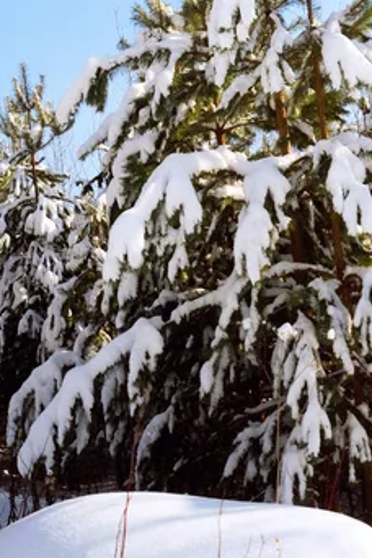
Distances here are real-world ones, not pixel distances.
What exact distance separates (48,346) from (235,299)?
9.97ft

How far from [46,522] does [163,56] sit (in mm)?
2708

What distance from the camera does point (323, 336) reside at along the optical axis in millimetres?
4052

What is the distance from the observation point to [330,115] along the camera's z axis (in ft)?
15.5

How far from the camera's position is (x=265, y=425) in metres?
4.49

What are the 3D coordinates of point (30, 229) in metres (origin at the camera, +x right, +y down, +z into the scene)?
(-1.54, -0.50, 7.78)

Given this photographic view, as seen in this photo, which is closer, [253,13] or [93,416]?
[253,13]

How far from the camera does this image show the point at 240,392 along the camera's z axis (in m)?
5.17

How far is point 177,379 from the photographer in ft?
16.7

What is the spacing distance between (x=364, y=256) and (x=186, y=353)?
126cm

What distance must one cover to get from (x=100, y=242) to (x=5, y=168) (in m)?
2.94

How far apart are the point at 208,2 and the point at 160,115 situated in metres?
0.88

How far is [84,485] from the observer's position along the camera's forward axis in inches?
297

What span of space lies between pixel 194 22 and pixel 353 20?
1.04 m

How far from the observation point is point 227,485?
4906 mm

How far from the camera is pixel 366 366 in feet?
13.6

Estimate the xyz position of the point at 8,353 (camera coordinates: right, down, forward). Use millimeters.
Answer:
(-1810, 755, 8123)

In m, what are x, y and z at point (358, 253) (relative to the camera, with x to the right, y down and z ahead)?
(1.02, -0.15, 4.60)

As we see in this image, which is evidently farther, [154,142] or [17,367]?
[17,367]

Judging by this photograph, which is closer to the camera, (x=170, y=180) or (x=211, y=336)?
(x=170, y=180)

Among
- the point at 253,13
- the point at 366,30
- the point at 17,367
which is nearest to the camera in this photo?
the point at 253,13

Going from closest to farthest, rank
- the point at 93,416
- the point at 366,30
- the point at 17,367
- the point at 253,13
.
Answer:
the point at 253,13 < the point at 366,30 < the point at 93,416 < the point at 17,367

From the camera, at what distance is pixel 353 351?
4008 mm
